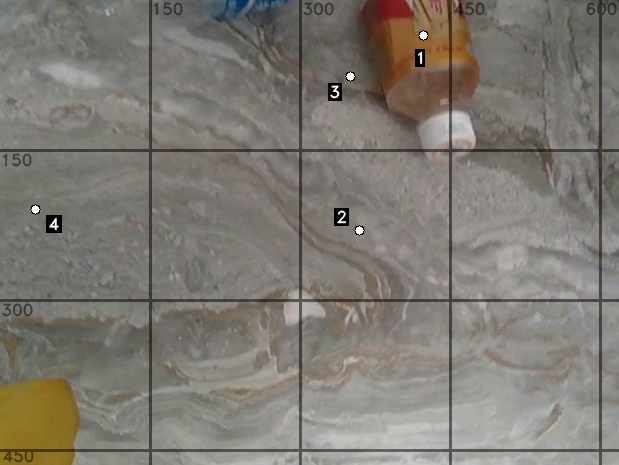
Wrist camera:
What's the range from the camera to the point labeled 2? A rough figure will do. 31 centimeters
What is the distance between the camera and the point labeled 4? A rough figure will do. 27 centimeters
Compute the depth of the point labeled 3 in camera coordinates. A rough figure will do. 34 centimeters
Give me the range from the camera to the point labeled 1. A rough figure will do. 30 centimeters
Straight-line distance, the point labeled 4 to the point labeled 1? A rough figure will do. 22 centimeters
